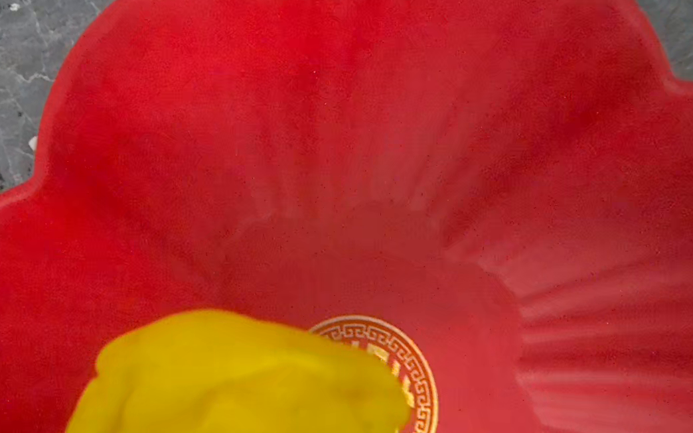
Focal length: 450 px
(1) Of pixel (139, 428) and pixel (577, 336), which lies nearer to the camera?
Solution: Pixel (139, 428)
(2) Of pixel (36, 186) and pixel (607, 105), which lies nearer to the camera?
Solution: Pixel (36, 186)
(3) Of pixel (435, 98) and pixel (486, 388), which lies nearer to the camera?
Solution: Pixel (435, 98)
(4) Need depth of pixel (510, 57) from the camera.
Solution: Approximately 143 millimetres
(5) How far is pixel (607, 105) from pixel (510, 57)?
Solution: Approximately 28 millimetres
